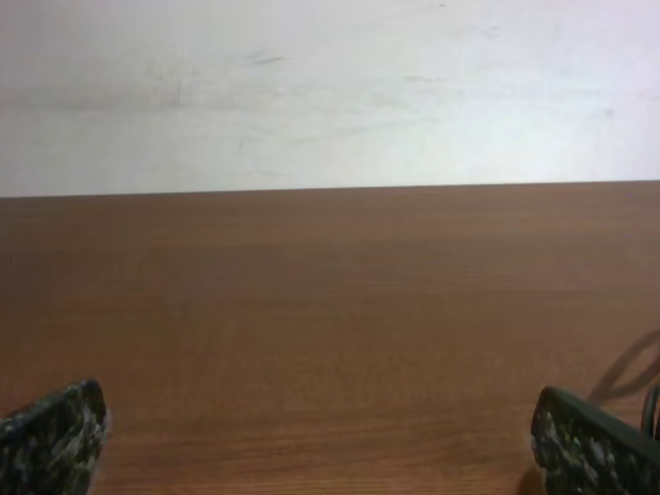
Distance of the surface at <362, 32> from the lens? Report lengths in inches. Format: JSON

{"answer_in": 20.9}

How far does the camera sit from the surface at <90, 285>? Report lengths in inches. Format: JSON

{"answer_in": 17.1}

Please tell me the depth of the surface at <634, 395> as seen from the camera. Report lengths in inches. Format: JSON

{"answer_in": 12.2}

Estimate the camera's range to the surface at <521, 30>. Report lengths in inches. Format: JSON

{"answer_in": 21.2}

In this picture, how far from the camera is the surface at <263, 304>? Report lengths in inches. Format: JSON

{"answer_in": 16.0}

Could you estimate how far the surface at <556, 283> is from the camera? Report lengths in inches. Format: JSON

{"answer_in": 16.8}

If I'm looking through this camera, how far away is the surface at <202, 315>? Report lengths in inches. Format: JSON

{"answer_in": 15.5}

Measure how far the surface at <202, 315> and the surface at <556, 283> are from each other. Report lengths in inches. Format: JSON

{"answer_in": 13.1}

